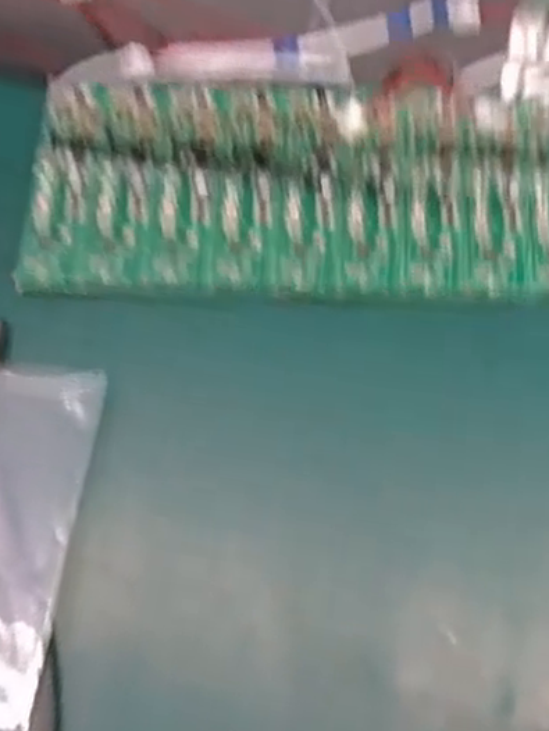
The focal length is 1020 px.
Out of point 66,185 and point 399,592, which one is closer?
point 399,592

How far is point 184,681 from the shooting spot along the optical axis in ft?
0.969

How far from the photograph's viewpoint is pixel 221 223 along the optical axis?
35.7 centimetres

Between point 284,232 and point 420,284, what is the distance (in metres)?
0.051

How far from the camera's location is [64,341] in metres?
0.343

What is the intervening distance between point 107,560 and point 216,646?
0.130 feet

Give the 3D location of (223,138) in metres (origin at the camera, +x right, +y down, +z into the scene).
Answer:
(-0.019, -0.081, 0.363)

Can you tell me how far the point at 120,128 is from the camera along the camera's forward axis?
36.6cm

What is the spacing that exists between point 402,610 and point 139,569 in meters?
0.077

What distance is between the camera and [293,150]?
14.16 inches

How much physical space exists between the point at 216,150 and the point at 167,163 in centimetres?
1.8

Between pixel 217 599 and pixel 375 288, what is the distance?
0.373ft

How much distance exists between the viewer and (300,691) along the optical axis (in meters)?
0.296

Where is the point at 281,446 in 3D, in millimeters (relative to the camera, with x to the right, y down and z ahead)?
(2, 25, 317)

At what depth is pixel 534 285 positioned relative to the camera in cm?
34.1

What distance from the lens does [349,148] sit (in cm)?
35.9

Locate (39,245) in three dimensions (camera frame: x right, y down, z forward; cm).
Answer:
(-8.1, -4.2, 35.6)

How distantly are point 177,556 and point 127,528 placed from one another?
0.056 feet

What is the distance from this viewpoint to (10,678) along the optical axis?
291 millimetres

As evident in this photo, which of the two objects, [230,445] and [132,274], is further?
[132,274]

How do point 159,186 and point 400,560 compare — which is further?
point 159,186
